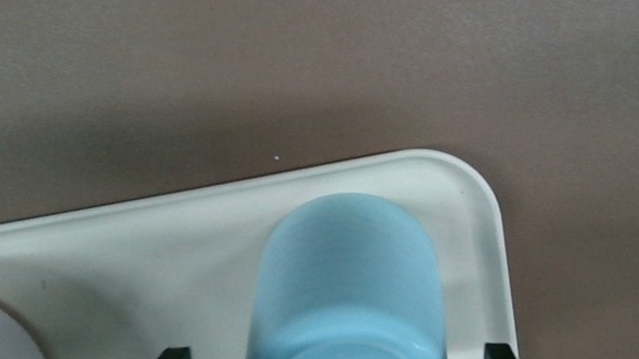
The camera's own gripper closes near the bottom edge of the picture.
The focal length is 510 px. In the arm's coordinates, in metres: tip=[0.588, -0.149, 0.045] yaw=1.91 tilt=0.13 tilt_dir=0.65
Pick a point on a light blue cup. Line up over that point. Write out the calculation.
Light blue cup: pixel (346, 336)
Where the gripper would land: (340, 356)
Error right in the picture ~ 0.003 m
Error up in the picture ~ 0.027 m
Picture right, in the arm's axes = (cos(yaw), sin(yaw)) = (cos(1.91), sin(1.91)) = (-0.333, 0.943)
Picture up, in the arm's axes = (-sin(yaw), cos(yaw)) = (-0.943, -0.333)
Move = error right * picture right + error up * picture up = 0.003 * (-0.333, 0.943) + 0.027 * (-0.943, -0.333) = (-0.026, -0.006) m
Goal = tip + move = (0.588, -0.149) + (-0.026, -0.006) = (0.562, -0.155) m
Length of the move = sqrt((-0.026)**2 + (-0.006)**2) = 0.027 m
Lined up before moving (within 0.02 m)? 0.027 >= 0.02, so no
